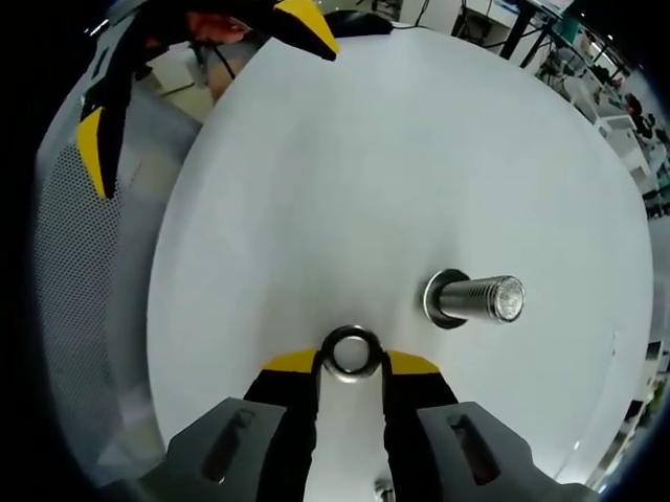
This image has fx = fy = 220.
The depth of pixel 379,132 is 15.0 centimeters.
Taking depth into account, pixel 379,132 and pixel 526,226 are 14.1 centimeters apart.
Pixel 526,333 has a depth from the camera of 12.1 centimeters.
Along the camera's viewing axis, pixel 429,242 is 13.5 centimeters out.
For pixel 449,294 versus pixel 214,344, closer to the camera is pixel 449,294.
From the lens, pixel 342,237 is about 13.6 centimeters away.
